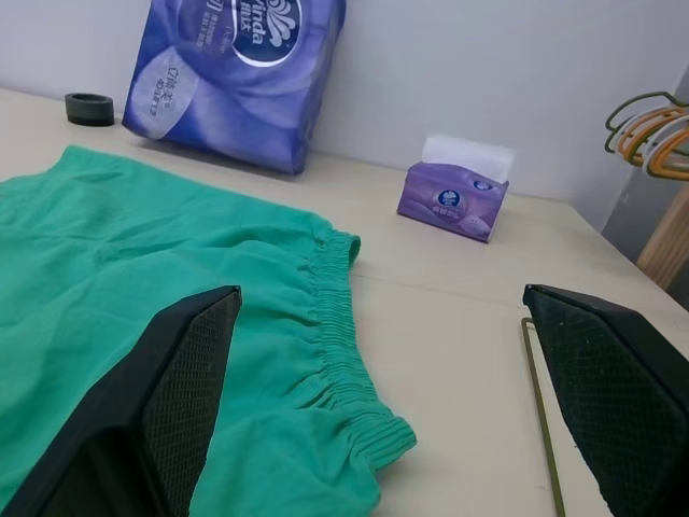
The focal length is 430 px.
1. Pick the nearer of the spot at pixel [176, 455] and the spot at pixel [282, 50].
I'd say the spot at pixel [176, 455].
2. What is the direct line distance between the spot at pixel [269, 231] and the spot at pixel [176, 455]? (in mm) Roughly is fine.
326 mm or so.
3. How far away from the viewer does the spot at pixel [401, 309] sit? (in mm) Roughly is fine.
Depth: 328 mm.
